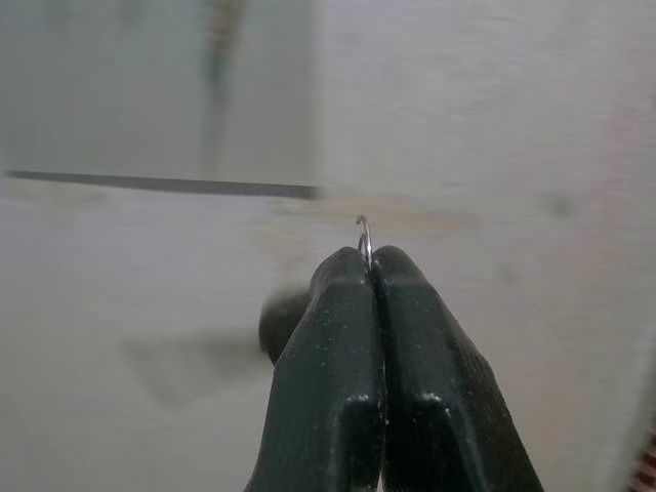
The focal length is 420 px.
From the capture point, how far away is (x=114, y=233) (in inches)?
15.34

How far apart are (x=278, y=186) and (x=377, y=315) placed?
0.27 meters

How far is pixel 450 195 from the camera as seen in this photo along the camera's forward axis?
31.3 centimetres

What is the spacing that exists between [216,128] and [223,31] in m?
0.07

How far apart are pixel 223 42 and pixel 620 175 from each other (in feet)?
0.96

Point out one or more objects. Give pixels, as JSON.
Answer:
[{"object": "thin metal ring", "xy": [364, 239]}]

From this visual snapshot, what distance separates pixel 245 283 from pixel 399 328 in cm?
32.5

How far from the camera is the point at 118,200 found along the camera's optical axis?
0.37m

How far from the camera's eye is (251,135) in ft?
1.06

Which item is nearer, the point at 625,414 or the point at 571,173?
the point at 571,173

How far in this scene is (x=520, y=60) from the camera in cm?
27.1

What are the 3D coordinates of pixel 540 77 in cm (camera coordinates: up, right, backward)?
(10.6, 13.9, -27.2)

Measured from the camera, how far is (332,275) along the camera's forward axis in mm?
82

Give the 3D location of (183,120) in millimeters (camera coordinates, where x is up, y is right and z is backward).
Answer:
(94, -113, -330)

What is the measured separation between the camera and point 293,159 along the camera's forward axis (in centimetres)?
32.5

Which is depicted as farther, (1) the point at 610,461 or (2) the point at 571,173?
(1) the point at 610,461

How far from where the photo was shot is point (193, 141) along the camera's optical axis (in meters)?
0.34

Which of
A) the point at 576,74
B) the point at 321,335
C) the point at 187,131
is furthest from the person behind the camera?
the point at 187,131
